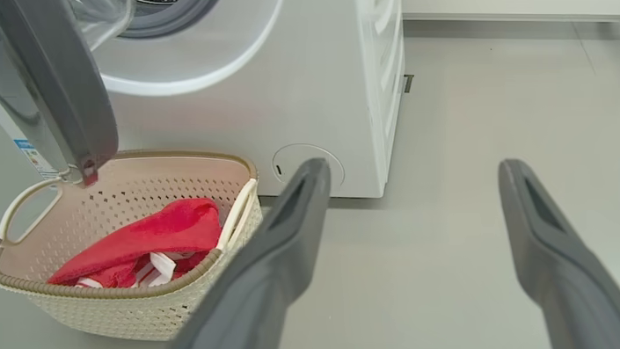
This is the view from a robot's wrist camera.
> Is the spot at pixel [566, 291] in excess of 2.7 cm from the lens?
yep
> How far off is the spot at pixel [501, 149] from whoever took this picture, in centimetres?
Close to 69.1 cm.
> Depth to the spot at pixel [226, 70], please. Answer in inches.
About 21.4 in from the camera.
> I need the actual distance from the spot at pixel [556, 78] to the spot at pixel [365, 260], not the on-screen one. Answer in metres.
~0.582 m
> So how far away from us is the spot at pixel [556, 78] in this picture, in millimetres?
About 817 mm from the camera.
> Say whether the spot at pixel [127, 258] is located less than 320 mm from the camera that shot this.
nope
